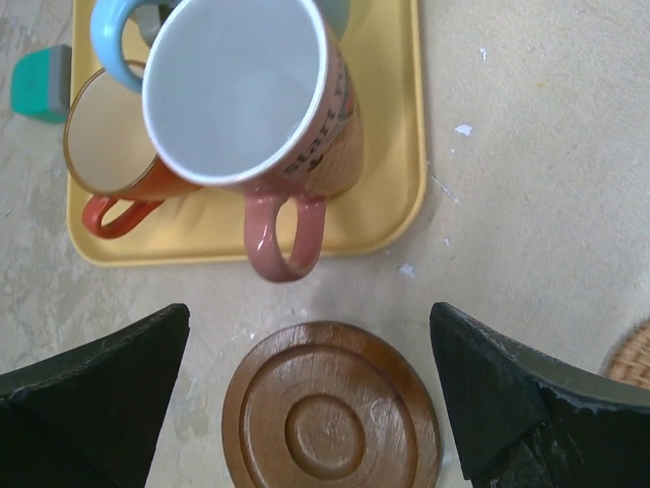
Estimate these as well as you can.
please estimate depth for the ringed coaster at (330,422)
Answer:
19.0 cm
please estimate depth for the point at (439,410)
Answer:
18.0 cm
please estimate depth for the point at (60,305)
Answer:
26.3 cm
please estimate depth for the point at (264,126)
Answer:
15.8 cm
please estimate depth for the point at (368,251)
Answer:
18.9 cm
please estimate depth for the point at (518,312)
Answer:
17.2 cm
